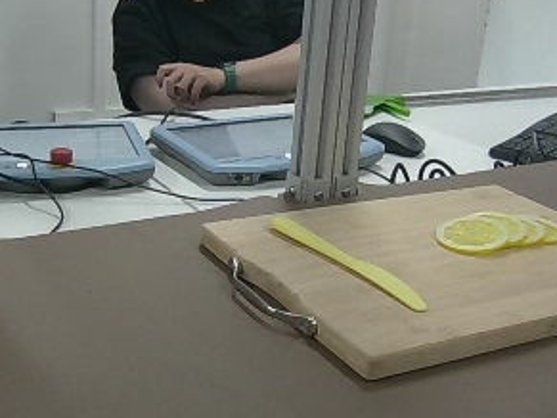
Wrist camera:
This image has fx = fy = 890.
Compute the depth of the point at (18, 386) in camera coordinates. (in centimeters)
52.1cm
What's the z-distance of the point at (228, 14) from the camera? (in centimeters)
189.0cm
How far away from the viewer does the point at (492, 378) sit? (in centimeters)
57.4cm
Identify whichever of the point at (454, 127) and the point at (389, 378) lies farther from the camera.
the point at (454, 127)
